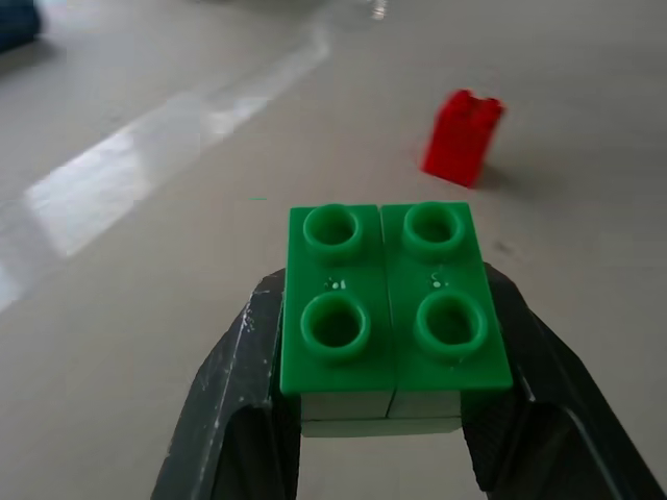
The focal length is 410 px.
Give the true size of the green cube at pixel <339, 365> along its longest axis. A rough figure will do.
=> ~4cm
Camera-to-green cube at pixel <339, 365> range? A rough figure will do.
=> ~6cm
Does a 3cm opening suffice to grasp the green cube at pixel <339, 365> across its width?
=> Yes
